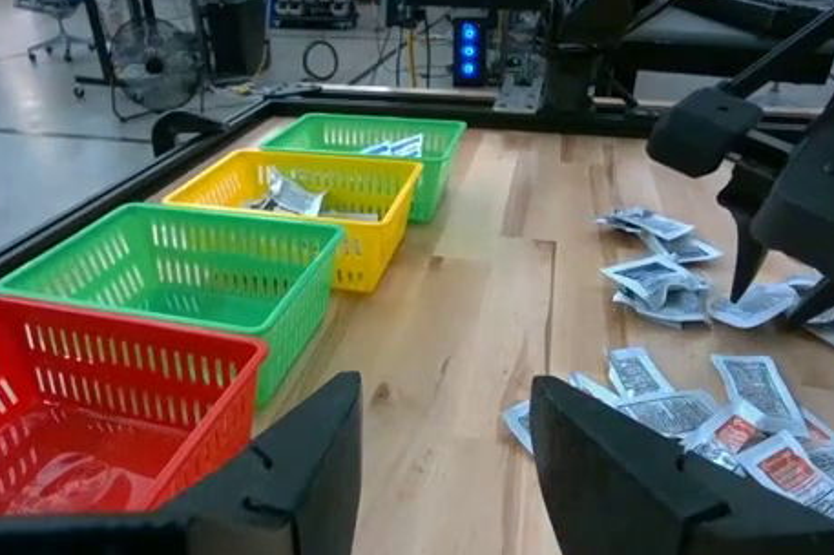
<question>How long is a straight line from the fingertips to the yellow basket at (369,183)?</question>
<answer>37.4 centimeters</answer>
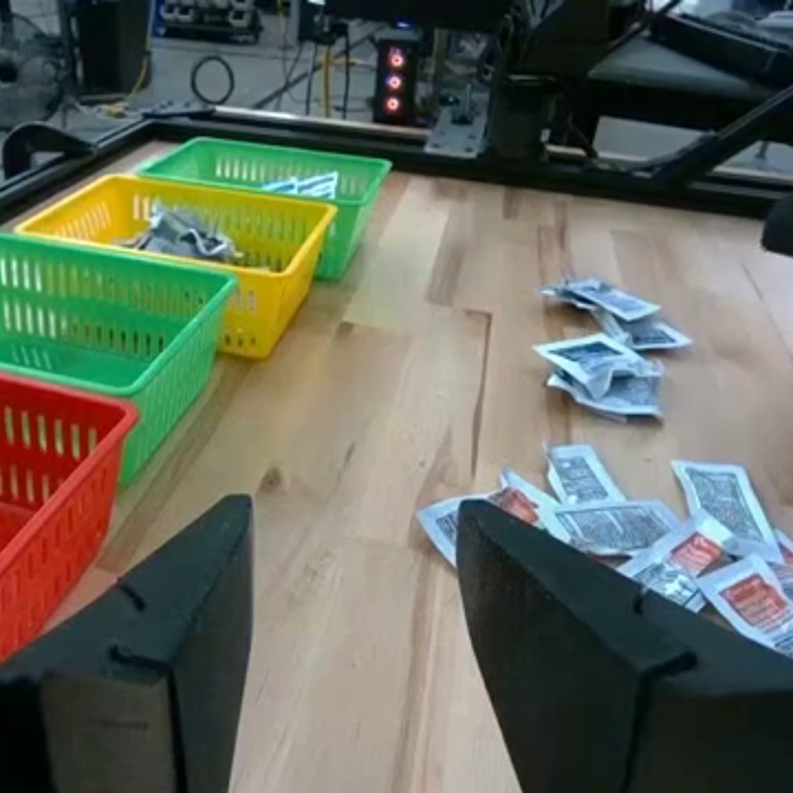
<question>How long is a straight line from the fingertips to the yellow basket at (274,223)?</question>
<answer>37.1 centimeters</answer>
